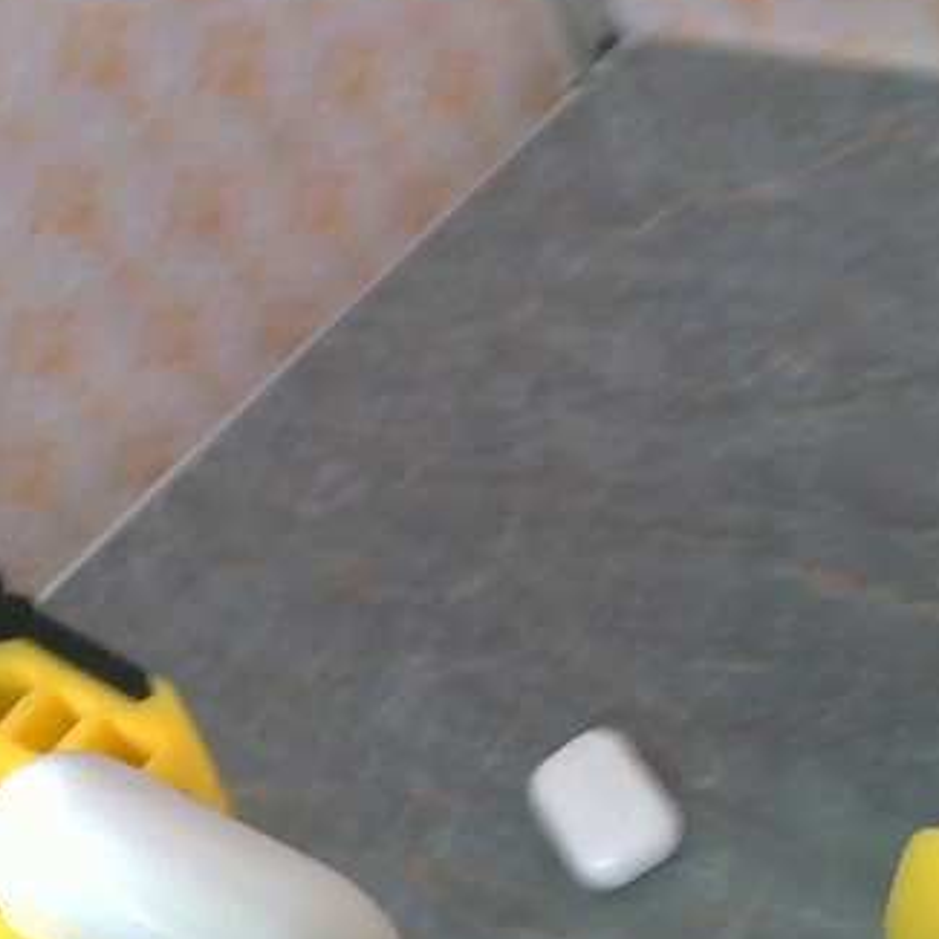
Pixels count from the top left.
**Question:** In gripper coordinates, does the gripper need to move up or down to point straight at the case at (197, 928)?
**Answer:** Down.

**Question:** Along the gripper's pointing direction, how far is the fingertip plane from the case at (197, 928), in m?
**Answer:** 0.026 m.

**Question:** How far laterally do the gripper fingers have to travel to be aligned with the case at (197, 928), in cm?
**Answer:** Left by 1.5 cm.

